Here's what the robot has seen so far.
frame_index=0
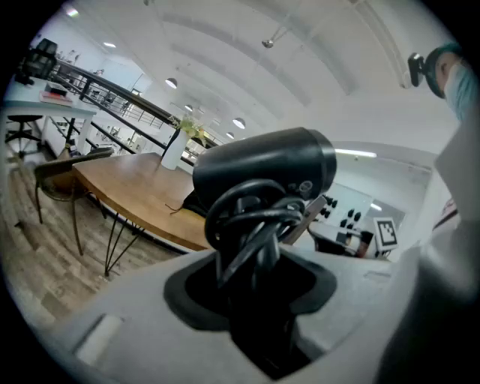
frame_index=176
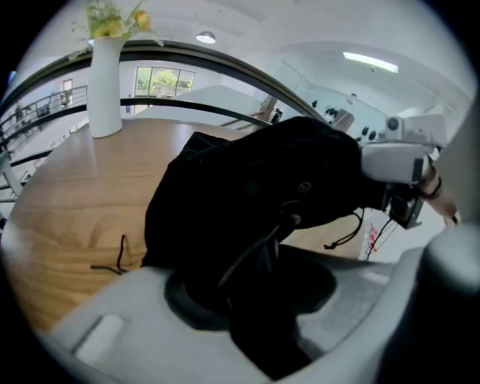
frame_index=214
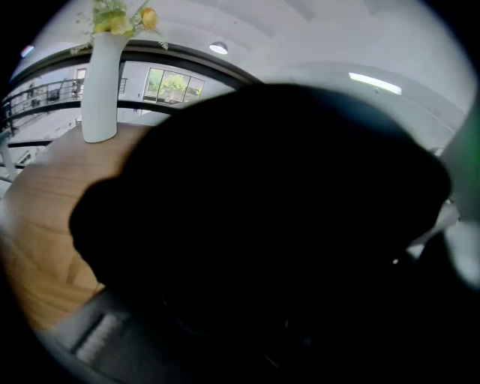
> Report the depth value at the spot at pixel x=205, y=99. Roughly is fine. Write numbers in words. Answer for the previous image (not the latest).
one hundred thirty-nine centimetres
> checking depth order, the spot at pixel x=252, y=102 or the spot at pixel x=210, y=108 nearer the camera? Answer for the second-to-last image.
the spot at pixel x=210, y=108
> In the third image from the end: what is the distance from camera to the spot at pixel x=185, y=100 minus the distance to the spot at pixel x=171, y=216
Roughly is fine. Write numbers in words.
three hundred eighty-three centimetres
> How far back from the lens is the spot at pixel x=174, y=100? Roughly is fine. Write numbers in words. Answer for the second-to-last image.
thirty-six centimetres
